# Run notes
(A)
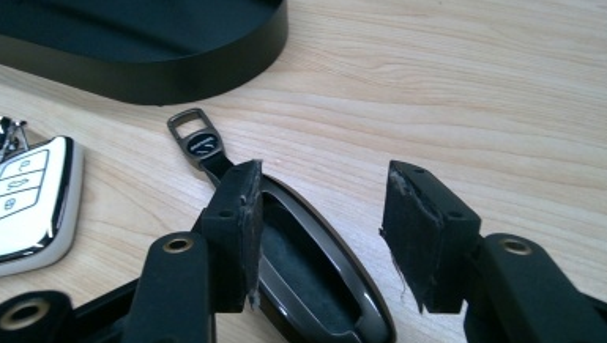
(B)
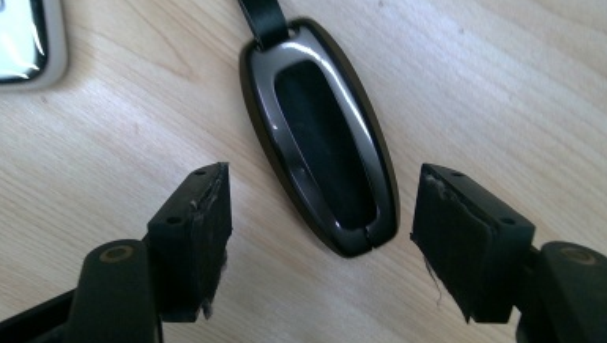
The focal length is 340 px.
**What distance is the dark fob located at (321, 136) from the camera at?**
0.121 meters.

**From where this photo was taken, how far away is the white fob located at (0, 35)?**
0.106 meters.

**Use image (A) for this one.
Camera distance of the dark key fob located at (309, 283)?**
0.124 meters.

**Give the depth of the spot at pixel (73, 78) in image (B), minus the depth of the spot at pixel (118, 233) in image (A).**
-0.026 meters.

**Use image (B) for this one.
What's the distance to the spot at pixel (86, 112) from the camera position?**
0.127 meters.

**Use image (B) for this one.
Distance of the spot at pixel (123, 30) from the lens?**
0.123 meters.

